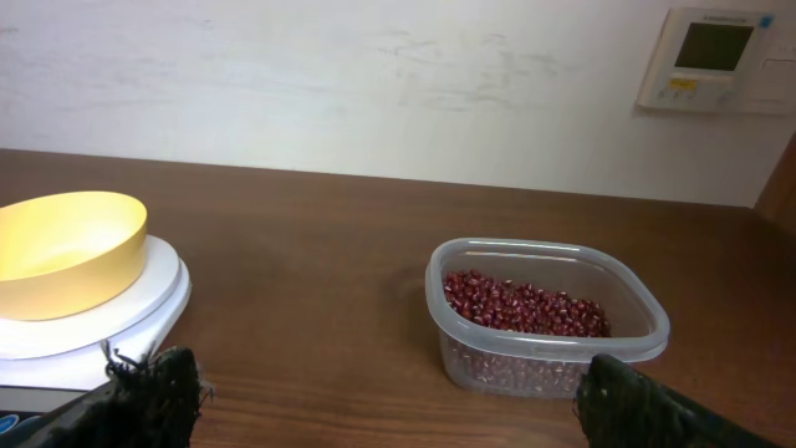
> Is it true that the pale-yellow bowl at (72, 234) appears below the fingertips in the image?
No
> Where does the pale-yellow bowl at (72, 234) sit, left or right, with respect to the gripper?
Left
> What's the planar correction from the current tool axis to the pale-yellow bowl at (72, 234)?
0.268 m to the left / 0.075 m down
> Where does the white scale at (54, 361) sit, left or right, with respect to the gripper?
Left
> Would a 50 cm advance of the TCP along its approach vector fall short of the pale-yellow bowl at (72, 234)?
No
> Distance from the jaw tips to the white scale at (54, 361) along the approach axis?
~0.128 m
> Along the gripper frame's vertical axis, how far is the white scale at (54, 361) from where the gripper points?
0.121 m down
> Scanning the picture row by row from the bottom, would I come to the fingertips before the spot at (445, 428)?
No
